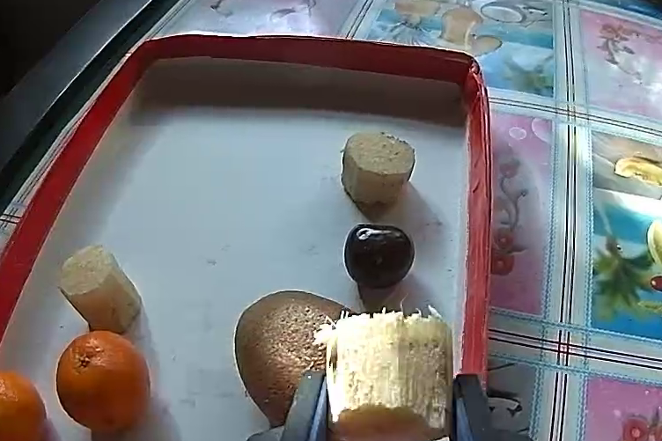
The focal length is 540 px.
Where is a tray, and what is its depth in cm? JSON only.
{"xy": [202, 164], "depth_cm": 26.6}
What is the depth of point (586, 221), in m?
0.253
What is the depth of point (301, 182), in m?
0.259
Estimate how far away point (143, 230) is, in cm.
24.0
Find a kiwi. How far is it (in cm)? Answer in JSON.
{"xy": [275, 350], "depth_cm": 16.7}
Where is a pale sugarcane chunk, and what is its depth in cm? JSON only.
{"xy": [95, 282], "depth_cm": 19.1}
